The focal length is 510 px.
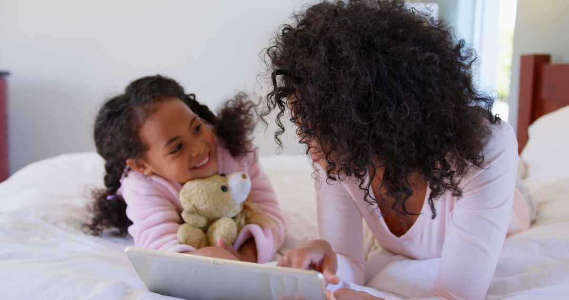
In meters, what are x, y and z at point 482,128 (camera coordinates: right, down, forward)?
(0.29, -0.03, 0.76)

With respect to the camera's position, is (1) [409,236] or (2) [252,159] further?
(2) [252,159]

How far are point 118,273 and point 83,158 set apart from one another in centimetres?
106

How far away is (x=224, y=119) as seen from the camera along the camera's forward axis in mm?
1304

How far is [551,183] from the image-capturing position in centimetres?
139

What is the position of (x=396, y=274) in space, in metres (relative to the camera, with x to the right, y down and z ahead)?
(0.22, 0.24, 0.99)

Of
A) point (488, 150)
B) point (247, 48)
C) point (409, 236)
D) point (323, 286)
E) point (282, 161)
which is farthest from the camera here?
point (247, 48)

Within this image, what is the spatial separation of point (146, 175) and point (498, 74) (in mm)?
1695

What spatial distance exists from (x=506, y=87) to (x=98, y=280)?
6.87 ft

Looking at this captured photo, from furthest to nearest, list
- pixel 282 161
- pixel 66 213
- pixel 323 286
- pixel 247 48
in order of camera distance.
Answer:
pixel 247 48, pixel 282 161, pixel 66 213, pixel 323 286

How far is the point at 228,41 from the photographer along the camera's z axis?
8.77 feet

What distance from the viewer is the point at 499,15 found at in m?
1.96

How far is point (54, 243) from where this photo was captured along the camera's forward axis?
3.58ft

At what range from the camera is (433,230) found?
0.99 m

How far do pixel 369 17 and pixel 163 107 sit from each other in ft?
1.94

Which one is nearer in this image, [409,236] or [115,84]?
[409,236]

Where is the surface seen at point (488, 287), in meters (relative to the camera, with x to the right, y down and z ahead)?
(0.36, 0.24, 0.90)

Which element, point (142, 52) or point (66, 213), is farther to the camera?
point (142, 52)

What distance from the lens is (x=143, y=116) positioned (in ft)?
3.73

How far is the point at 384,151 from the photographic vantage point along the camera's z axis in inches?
28.0

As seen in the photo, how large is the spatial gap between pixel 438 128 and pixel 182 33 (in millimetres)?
2229

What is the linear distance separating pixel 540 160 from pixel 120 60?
2139 millimetres

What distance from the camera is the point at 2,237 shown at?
3.49 feet
